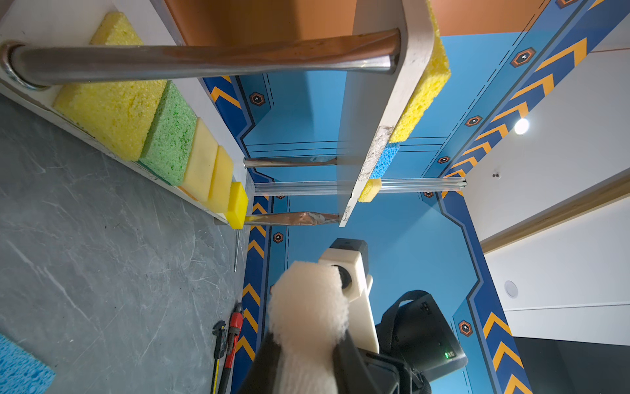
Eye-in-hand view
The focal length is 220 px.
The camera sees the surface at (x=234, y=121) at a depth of 0.713 m.
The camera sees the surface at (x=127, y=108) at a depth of 0.232 m.
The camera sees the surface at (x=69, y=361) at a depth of 0.244 m.
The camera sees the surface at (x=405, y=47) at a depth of 0.132 m.
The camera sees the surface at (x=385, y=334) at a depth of 0.233 m.
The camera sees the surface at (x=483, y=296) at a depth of 0.806 m.
